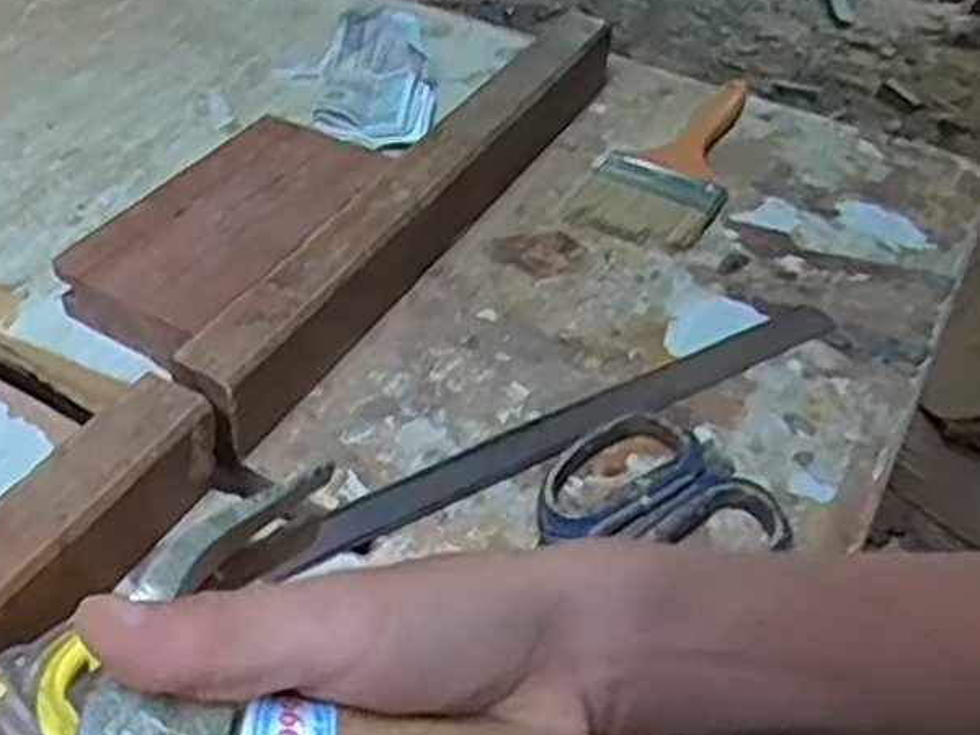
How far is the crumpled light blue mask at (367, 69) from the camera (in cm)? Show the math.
Opposite edges: (375, 8), (375, 148)
Physical span ≈ 8.5 cm
Apparent span = 148 - 8 = 140 px
Focal length ≈ 1100 px
Depth = focal length · physical span / apparent span = 1100 · 8.5 / 140 = 66.8 cm
